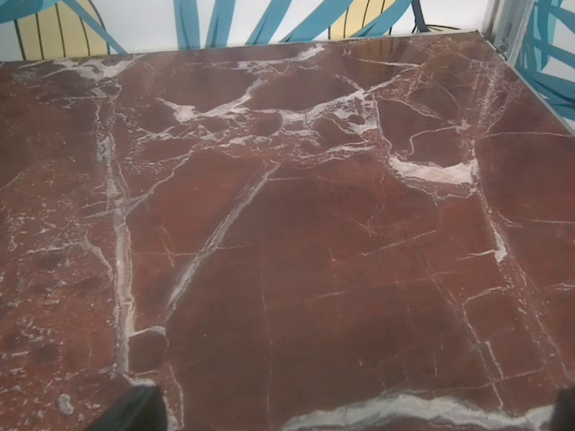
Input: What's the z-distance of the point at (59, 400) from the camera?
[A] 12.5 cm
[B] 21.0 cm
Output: [B]
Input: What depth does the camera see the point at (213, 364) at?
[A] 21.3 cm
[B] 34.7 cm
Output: [A]
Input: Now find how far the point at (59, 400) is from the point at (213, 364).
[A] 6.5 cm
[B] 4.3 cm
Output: [A]
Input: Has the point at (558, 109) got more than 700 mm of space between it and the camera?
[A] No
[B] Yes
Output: [A]
